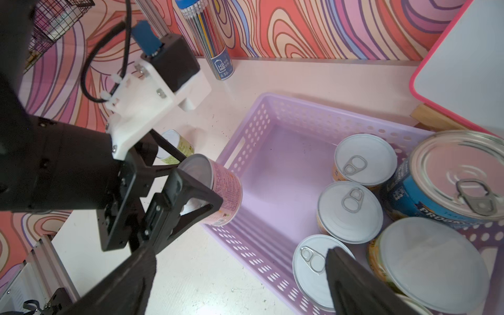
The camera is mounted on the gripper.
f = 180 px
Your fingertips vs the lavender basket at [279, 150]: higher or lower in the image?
Lower.
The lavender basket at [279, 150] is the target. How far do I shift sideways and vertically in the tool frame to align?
Right: 74 mm, down: 70 mm.
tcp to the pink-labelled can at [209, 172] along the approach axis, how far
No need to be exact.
114 mm.
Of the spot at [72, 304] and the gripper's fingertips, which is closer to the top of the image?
The gripper's fingertips.
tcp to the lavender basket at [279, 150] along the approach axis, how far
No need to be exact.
283 mm.
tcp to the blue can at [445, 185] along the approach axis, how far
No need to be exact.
83 mm.
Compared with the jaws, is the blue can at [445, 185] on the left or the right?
Right.
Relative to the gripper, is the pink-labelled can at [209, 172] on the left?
Yes.
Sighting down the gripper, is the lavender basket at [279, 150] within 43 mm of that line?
No.
